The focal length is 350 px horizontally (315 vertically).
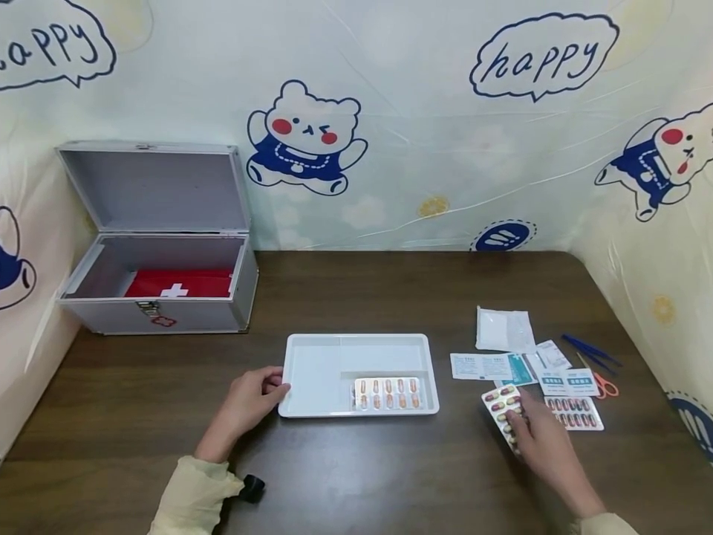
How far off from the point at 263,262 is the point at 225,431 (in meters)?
0.429

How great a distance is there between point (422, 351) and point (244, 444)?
0.311 metres

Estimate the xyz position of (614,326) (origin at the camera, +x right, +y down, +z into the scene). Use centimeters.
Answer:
(50.3, 12.8, 66.2)

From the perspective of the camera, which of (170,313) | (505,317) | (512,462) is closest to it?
(512,462)

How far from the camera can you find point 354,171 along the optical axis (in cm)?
59.4

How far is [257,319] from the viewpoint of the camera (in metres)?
0.655

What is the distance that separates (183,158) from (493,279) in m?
0.641

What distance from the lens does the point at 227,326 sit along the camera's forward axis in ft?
1.980

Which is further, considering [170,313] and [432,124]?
[170,313]

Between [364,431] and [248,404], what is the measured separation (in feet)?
0.602

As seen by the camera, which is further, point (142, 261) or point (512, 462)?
point (142, 261)

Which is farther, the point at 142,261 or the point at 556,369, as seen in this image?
the point at 142,261

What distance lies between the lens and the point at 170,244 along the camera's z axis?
683 millimetres

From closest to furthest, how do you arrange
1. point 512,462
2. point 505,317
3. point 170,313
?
1. point 512,462
2. point 170,313
3. point 505,317

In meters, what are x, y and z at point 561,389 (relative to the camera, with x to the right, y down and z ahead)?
(0.343, 0.227, 0.571)

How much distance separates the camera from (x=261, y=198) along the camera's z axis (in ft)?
2.162

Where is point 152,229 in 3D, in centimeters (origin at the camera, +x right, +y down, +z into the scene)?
(-37.0, -7.8, 65.1)

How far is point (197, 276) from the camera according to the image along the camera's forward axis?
0.702 m

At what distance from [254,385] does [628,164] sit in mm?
753

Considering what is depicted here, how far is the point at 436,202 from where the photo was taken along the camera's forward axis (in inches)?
26.12

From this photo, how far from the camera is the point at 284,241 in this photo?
75.2cm

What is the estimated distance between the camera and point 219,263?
0.726 meters

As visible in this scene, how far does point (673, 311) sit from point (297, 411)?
600mm
